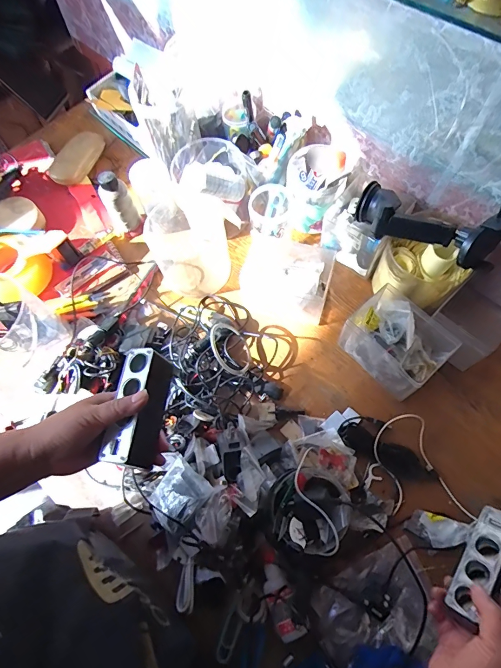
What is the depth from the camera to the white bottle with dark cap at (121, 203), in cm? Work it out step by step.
Edges: (103, 171), (131, 232)
Actual size across the view ≈ 12.2 cm
Size in the image = √((131 − 103)² + (232 − 171)²) = 67 px
Focal length ≈ 370 px
Depth = focal length × actual size ÷ size in the image = 370 × 12.2 ÷ 67 = 67.4 cm
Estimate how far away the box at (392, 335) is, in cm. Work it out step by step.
Edges: (359, 307), (433, 375)
Actual size across the view ≈ 15.2 cm
Size in the image = √((433 − 359)² + (375 − 307)²) = 100 px
Depth = focal length × actual size ÷ size in the image = 370 × 15.2 ÷ 100 = 56.2 cm
